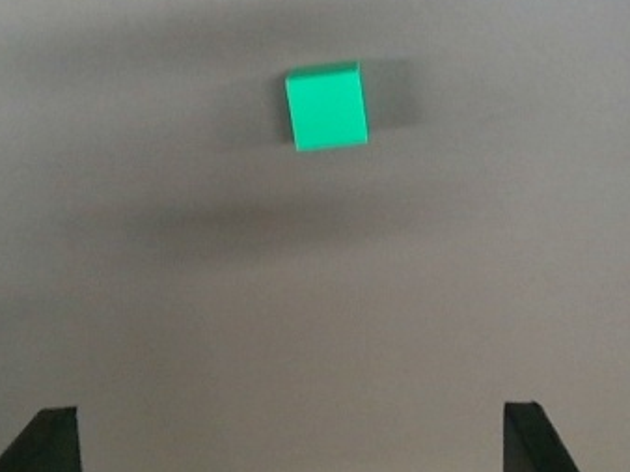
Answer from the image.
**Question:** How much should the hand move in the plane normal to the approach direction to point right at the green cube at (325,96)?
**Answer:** right: 6 mm and up: 66 mm

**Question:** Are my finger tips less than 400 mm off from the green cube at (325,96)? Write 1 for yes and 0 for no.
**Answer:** 1

